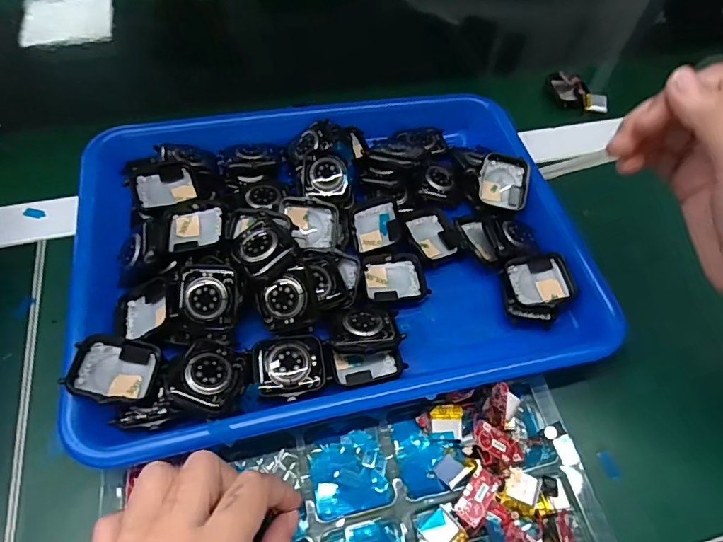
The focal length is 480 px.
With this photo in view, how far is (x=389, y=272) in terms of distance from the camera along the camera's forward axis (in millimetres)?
331

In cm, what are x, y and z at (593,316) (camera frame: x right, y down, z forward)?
(14.8, 2.9, 30.6)

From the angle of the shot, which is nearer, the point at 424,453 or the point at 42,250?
the point at 424,453

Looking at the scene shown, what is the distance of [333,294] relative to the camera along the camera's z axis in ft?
1.002

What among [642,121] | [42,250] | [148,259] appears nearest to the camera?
[642,121]

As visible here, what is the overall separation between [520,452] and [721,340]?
0.184m

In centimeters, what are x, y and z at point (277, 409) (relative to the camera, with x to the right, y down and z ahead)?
(-4.6, 7.6, 26.3)

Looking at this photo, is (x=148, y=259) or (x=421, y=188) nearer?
(x=148, y=259)

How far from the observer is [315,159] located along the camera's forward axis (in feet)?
1.142

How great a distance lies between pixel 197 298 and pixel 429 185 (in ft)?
0.606

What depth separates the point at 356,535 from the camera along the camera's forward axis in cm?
25.6

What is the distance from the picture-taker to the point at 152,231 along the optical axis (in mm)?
305

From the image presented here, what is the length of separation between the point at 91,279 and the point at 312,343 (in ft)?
0.466

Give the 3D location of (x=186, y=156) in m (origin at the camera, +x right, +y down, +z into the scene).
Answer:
(-0.128, -0.084, 0.352)

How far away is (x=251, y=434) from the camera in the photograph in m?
0.252

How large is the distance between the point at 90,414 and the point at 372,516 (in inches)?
6.29

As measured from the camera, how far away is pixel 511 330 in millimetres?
314

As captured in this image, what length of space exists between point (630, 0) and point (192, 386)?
3.220ft

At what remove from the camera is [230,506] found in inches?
7.81

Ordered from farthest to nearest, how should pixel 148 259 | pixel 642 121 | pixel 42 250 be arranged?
pixel 42 250
pixel 148 259
pixel 642 121

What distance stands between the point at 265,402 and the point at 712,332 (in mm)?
320

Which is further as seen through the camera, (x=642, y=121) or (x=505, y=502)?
(x=505, y=502)

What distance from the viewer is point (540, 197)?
355 millimetres
